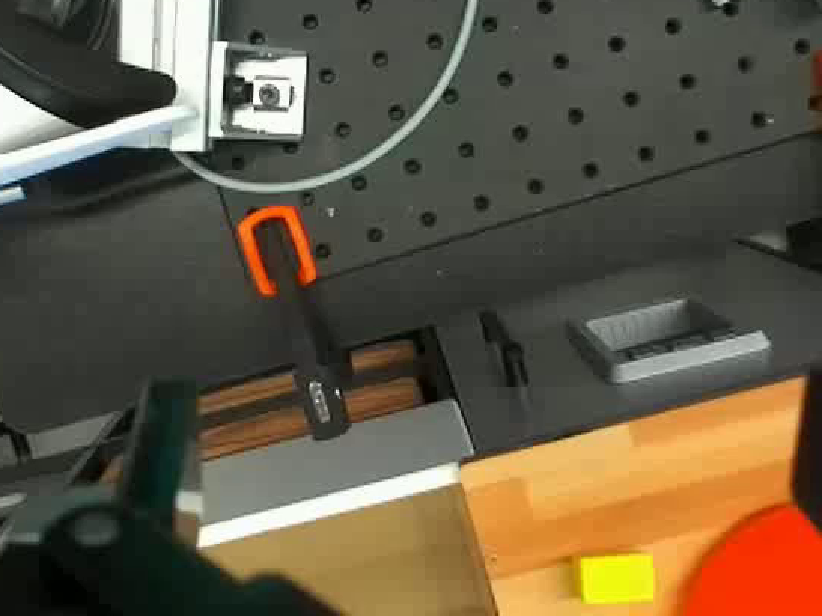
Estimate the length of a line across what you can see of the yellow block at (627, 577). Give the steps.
Actual span ≈ 4.4 cm
Endpoints: (580, 581), (655, 576)
Span in the image = √((655 − 580)² + (581 − 576)²) = 75 px
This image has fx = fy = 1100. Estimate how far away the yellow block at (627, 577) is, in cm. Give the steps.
Distance = focal length × actual span / span in the image = 1100 × 4.4 / 75 = 64.5 cm
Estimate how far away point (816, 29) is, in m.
0.507
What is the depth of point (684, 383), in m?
0.753
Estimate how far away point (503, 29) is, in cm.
51.5
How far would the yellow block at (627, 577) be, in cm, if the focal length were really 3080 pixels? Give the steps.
Distance = focal length × actual span / span in the image = 3080 × 4.4 / 75 = 180.7 cm
